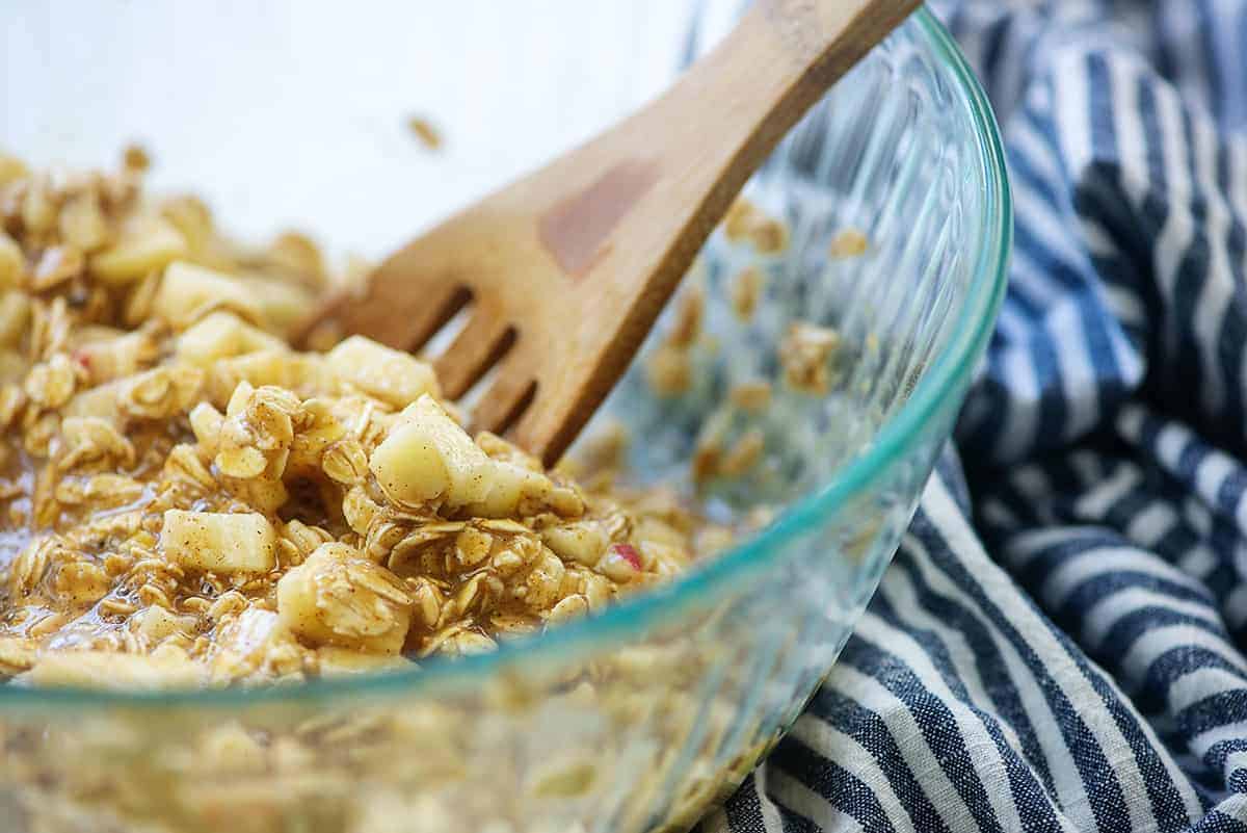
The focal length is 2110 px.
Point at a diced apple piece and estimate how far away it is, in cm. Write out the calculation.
Location: (116, 670)
Opposite edges: (21, 675), (202, 670)
Apparent size = √((202 - 21)² + (675 - 670)²) = 181 px
Physical size ≈ 2.1 cm
Distance from the camera = focal length × physical size / apparent size = 2110 × 2.1 / 181 = 24.5 cm
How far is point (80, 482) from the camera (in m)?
0.301
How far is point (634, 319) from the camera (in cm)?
31.4
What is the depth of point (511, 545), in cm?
27.4
